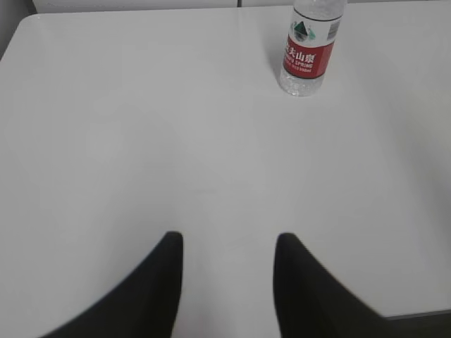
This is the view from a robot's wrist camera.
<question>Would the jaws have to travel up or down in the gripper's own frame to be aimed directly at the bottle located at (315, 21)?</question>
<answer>Up</answer>
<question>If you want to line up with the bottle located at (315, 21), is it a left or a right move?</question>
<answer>Right</answer>
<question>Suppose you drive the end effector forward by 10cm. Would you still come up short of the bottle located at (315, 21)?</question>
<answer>Yes</answer>
